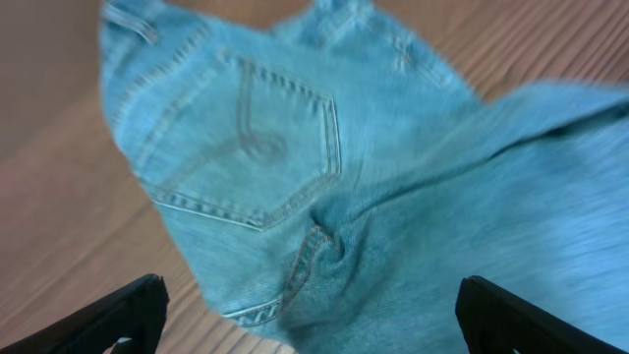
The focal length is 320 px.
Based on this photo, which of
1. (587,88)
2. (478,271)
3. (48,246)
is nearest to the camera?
(478,271)

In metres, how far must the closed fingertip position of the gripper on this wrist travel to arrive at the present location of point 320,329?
0.120

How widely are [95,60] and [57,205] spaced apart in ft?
0.498

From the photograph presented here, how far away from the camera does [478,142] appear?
224mm

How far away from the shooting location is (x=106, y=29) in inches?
10.76

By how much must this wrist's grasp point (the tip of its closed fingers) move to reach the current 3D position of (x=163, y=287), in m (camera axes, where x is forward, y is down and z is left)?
(-0.001, -0.002, 0.043)

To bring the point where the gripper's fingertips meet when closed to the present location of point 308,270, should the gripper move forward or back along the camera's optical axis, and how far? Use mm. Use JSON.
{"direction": "forward", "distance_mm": 119}

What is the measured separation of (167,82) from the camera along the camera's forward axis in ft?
0.854

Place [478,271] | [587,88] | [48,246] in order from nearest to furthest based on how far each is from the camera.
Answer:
1. [478,271]
2. [587,88]
3. [48,246]

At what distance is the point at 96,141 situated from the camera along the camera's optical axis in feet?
0.999

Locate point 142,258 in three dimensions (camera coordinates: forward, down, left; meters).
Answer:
(0.244, 0.063, 0.130)

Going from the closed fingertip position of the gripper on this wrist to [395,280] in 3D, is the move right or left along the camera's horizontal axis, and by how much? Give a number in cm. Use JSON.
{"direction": "right", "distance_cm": 5.3}

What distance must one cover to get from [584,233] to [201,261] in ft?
0.814

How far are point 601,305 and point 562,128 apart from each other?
0.112 metres

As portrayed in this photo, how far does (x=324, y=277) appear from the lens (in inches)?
8.24

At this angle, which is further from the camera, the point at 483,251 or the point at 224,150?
the point at 224,150

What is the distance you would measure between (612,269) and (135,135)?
32.5 centimetres

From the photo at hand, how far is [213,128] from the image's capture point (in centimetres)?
24.8

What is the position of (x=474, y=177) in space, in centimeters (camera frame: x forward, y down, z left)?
(21.4, 0.1, -11.0)

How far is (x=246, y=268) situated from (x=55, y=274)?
16.5 centimetres

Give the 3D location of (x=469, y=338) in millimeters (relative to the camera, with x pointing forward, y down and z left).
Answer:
(89, 46, -44)

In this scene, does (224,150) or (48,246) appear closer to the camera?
(224,150)

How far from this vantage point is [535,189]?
0.204 meters

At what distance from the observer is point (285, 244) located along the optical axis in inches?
8.81

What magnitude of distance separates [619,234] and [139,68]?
35.5cm

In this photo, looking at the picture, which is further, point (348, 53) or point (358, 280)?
point (348, 53)

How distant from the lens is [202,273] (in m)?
0.228
